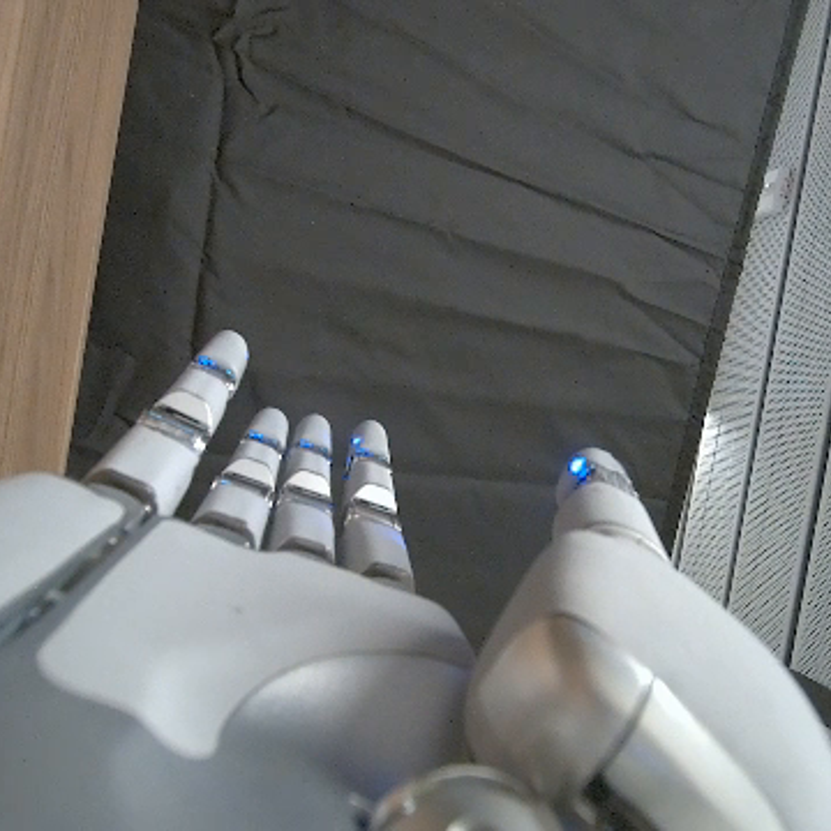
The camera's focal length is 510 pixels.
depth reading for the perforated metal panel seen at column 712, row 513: 1580 millimeters
